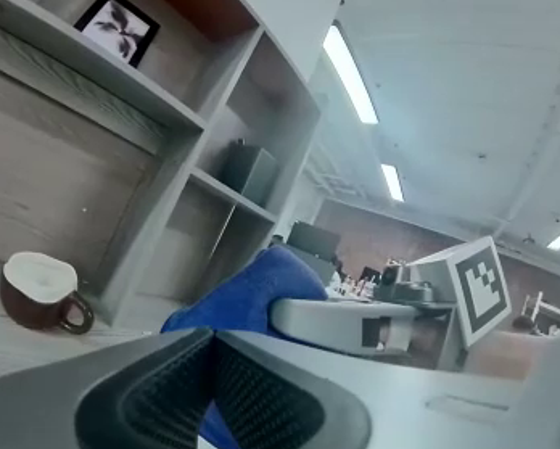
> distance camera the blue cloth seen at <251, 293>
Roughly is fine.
18 centimetres
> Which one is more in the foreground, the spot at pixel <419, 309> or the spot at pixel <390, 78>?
the spot at pixel <419, 309>
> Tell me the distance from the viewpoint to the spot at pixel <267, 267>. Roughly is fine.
20 centimetres
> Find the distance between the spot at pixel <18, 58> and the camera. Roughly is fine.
16 centimetres
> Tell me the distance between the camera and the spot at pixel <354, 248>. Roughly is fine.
513 centimetres
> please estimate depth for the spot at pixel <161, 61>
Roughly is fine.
35 centimetres
